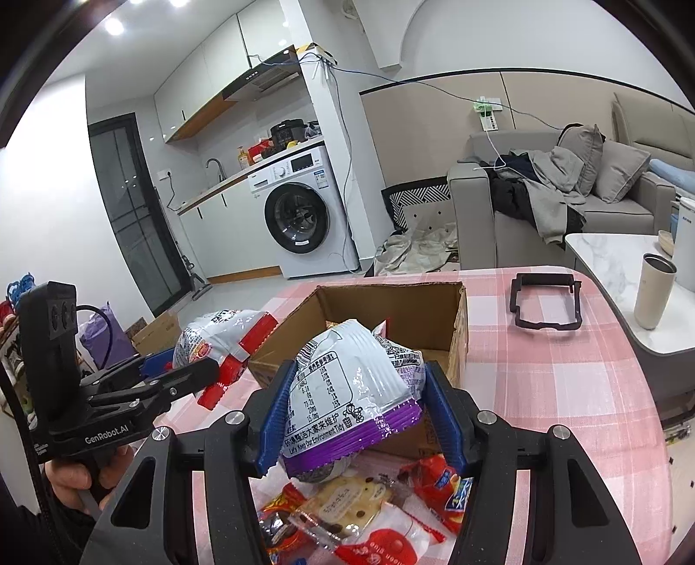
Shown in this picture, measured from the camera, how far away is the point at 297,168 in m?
1.609

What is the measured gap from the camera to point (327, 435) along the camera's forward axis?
0.288 feet

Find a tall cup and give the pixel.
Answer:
(654, 291)

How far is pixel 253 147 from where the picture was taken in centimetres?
200.5

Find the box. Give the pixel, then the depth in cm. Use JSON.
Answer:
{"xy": [391, 304], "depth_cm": 35.3}

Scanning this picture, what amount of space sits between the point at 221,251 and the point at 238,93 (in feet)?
5.100

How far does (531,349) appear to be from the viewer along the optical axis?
31.4 cm

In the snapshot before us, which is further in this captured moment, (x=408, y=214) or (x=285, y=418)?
(x=408, y=214)

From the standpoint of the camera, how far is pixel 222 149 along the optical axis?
2.248 m

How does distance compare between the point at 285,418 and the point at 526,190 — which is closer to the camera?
the point at 285,418

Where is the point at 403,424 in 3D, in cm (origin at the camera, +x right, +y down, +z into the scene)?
(1.6, 4.5, 8.8)

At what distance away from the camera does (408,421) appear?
0.089m

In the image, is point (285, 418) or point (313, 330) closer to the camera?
point (285, 418)

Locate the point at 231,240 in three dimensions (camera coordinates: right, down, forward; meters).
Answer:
(-1.205, -0.566, 2.250)

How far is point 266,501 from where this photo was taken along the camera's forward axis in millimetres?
227

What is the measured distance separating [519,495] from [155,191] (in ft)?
10.818

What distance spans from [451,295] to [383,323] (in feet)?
0.320

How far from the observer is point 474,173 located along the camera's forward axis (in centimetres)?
118.2
